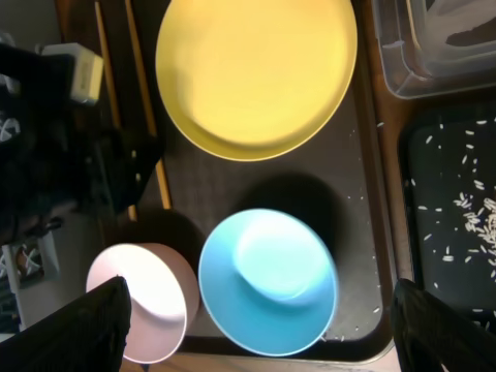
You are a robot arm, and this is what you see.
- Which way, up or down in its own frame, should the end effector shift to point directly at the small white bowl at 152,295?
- For pointing at the small white bowl at 152,295, the required vertical shift in gripper coordinates is down.
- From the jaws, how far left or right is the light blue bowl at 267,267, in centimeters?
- Lining my fingers up with the light blue bowl at 267,267 takes a sideways move of 0.9 cm to the right.
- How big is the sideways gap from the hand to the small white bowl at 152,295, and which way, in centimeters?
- Taken left-right from the claw, the small white bowl at 152,295 is located 11.6 cm to the left.
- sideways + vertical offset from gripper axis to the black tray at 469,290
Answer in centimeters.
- The sideways and vertical offset from the gripper's axis to the black tray at 469,290 is 16.9 cm to the right and 11.6 cm down.
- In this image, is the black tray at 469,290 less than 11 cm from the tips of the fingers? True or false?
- False.
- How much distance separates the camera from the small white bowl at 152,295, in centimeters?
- The picture puts the small white bowl at 152,295 at a depth of 36.7 cm.
